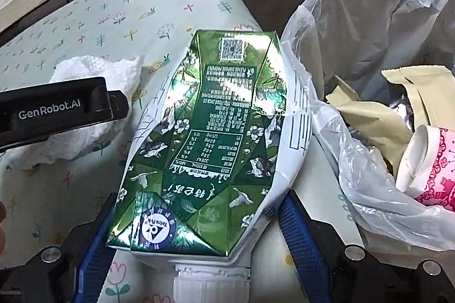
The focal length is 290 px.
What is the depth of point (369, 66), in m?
0.29
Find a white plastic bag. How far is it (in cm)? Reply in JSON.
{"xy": [376, 17], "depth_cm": 23.9}
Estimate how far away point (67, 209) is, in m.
0.16
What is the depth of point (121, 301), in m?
0.12
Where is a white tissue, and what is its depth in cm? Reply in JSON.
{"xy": [123, 73], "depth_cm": 20.4}
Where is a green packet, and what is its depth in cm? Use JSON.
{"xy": [204, 158], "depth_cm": 11.1}
